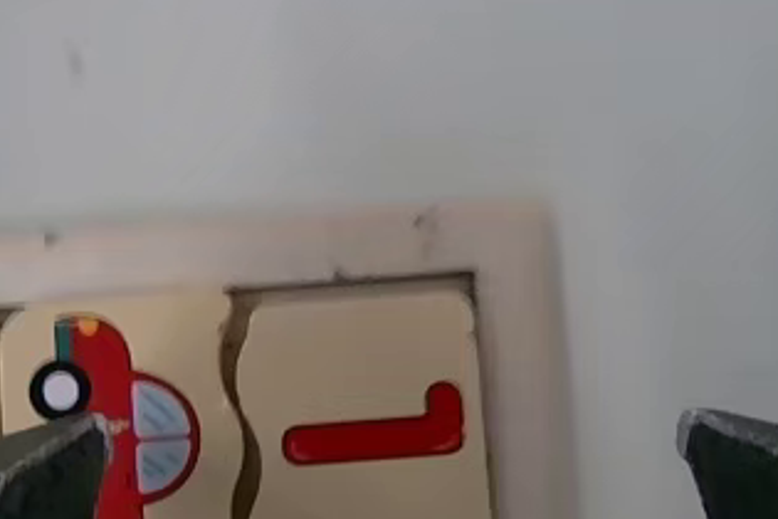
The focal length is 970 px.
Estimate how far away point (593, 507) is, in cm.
11.0
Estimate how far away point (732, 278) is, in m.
0.111
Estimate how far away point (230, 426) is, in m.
0.110
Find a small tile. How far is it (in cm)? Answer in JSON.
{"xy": [359, 391], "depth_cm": 11.0}
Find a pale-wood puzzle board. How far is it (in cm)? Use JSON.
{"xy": [386, 243], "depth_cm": 11.1}
